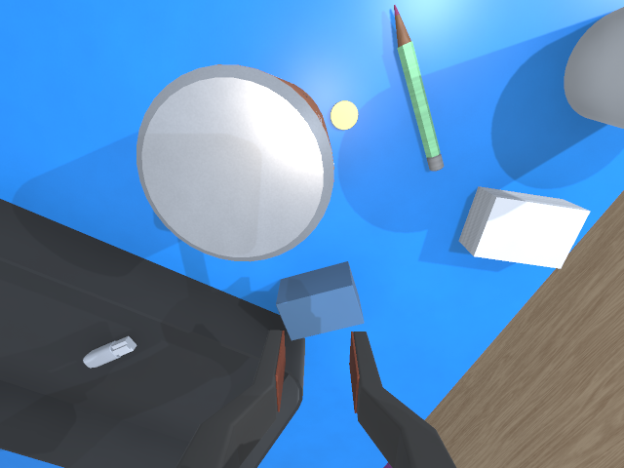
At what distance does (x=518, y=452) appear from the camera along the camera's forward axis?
0.539m

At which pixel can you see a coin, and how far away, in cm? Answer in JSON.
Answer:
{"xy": [344, 115], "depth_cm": 21.1}

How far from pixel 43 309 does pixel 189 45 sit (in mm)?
248

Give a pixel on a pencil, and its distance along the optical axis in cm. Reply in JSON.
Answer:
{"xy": [417, 95], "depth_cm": 20.0}

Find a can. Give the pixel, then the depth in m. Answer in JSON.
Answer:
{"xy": [236, 162], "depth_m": 0.117}

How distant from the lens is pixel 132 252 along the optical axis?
0.256 m

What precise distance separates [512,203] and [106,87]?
0.887 feet

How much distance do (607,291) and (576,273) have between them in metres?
0.062

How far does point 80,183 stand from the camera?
0.769 feet

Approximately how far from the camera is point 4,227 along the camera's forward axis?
219mm

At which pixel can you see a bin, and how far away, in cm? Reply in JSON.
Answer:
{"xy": [136, 387], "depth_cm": 31.0}

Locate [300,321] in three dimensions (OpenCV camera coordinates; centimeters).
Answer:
(-0.8, 6.3, 23.6)

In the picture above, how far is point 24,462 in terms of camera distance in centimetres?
36.3

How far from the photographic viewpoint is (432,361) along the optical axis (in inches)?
11.62

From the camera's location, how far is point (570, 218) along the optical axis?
212mm

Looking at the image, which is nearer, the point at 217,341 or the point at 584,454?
the point at 217,341

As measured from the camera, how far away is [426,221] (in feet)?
0.793

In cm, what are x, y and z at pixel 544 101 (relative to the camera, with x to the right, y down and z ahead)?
(14.9, -8.4, 20.8)

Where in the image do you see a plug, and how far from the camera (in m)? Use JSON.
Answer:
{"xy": [109, 352], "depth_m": 0.278}

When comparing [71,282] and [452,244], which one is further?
[452,244]

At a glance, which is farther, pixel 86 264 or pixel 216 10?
pixel 86 264

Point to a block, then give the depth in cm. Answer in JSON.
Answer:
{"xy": [319, 301], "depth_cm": 22.9}

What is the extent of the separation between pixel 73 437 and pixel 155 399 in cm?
7.4
